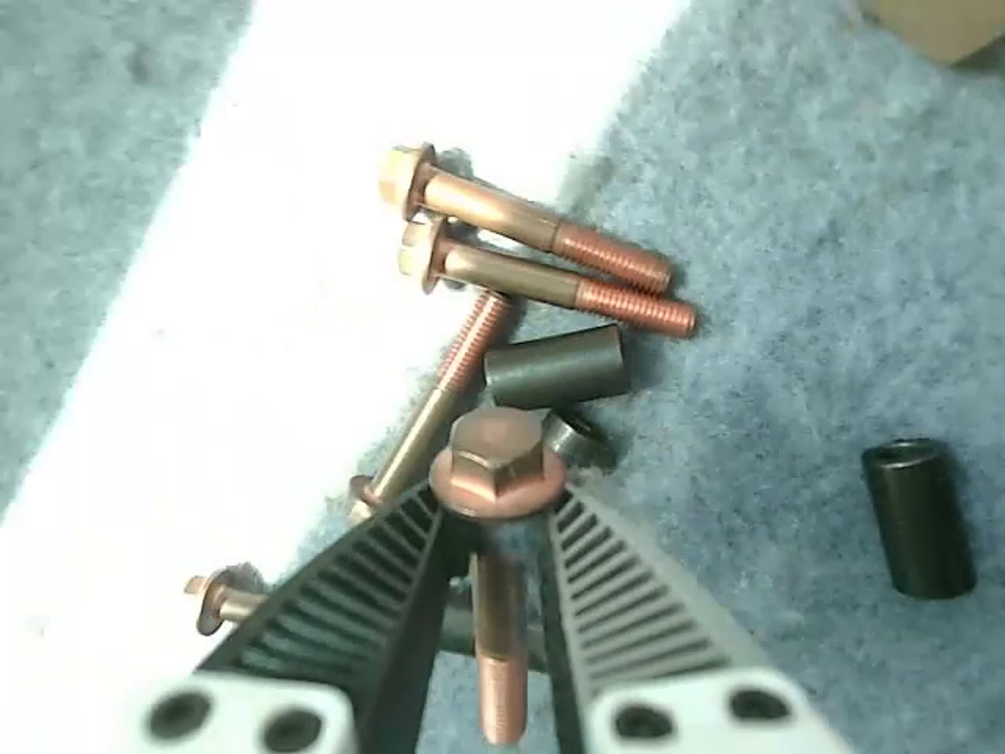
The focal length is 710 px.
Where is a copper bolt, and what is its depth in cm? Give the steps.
Pixel: (487, 321)
Edges: (354, 521), (508, 299)
Size in the image = sqrt((508 - 354)^2 + (521 - 299)^2) = 270 px
Physical size ≈ 7.2 cm
Depth = focal length * physical size / size in the image = 710 * 7.2 / 270 = 18.9 cm
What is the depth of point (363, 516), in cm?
18.9
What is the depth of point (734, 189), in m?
0.170
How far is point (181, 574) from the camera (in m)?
0.224
